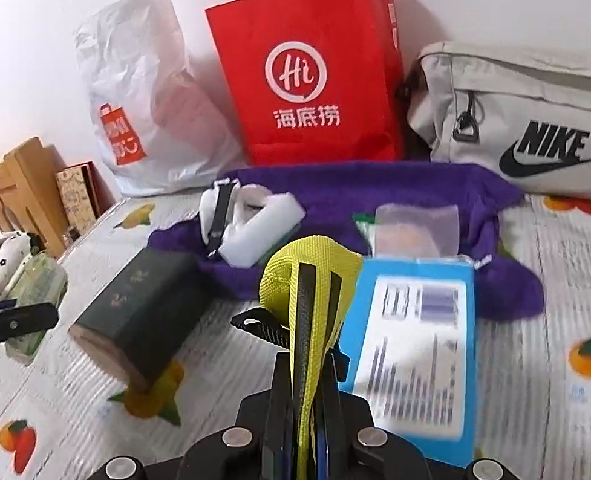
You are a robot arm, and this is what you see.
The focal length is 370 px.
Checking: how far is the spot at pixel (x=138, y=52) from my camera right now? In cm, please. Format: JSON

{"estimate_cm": 43.9}

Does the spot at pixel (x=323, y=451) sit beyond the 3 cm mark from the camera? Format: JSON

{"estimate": true}

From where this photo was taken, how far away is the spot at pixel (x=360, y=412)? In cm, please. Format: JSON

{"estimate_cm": 8.2}

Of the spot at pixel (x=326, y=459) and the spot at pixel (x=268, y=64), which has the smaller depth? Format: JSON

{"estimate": "spot at pixel (x=326, y=459)"}

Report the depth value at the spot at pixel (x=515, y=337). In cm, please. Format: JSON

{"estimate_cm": 25.4}

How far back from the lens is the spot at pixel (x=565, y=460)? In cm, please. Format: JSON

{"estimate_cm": 16.2}

